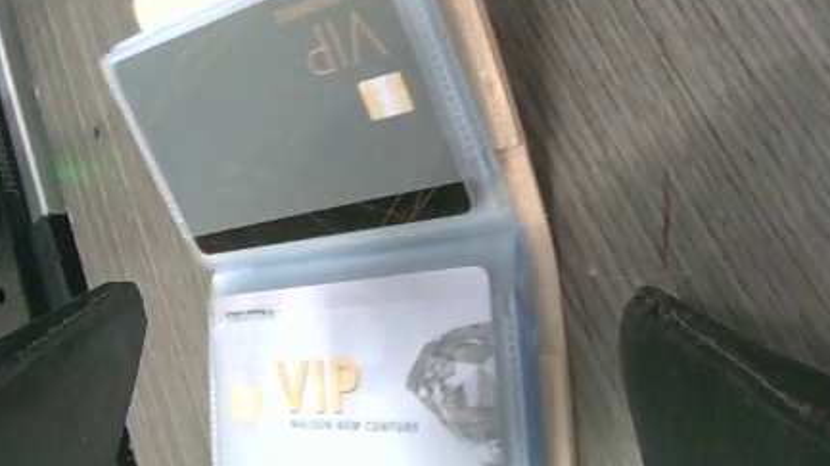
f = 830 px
Should a planner that only sees the right half of the picture be able to grasp the dark grey VIP credit card at (278,100)?
Answer:
no
Assuming grippers parked at each side edge of the image and the closer one picks things up, will the left gripper pick up the dark grey VIP credit card at (278,100)?
Answer:
yes
